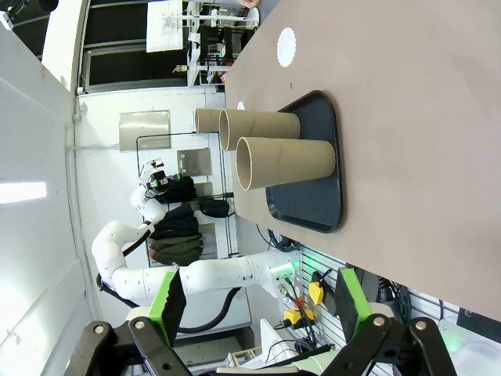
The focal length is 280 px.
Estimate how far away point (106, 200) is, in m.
3.752
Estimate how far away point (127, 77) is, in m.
3.790
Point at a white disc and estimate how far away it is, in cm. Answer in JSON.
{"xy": [286, 45], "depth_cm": 58.8}
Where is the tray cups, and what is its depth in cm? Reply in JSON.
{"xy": [285, 163], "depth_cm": 44.0}
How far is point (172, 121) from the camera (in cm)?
403.2
